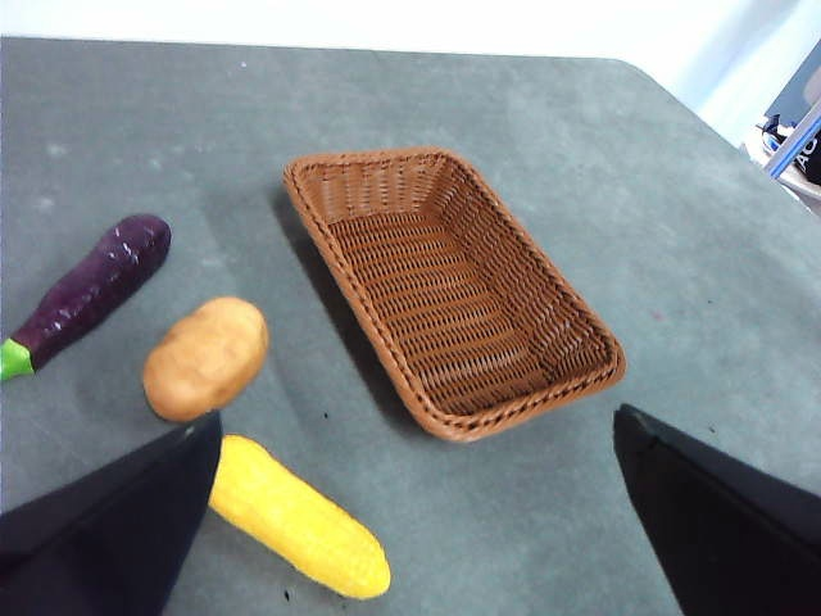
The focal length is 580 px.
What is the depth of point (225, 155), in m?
0.59
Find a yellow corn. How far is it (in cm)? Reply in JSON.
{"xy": [298, 516], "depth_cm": 33.1}
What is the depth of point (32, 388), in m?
0.38
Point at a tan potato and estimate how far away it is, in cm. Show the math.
Position in the image: (205, 359)
Edge pixels: (154, 410), (256, 308)
Span in pixels = sqrt((256 - 154)^2 + (410 - 308)^2) = 144 px
True span ≈ 9.1 cm
Depth = focal length * true span / span in pixels = 580 * 9.1 / 144 = 36.7 cm
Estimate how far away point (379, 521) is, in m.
0.38
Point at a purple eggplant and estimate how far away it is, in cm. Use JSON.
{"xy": [90, 294], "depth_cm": 40.1}
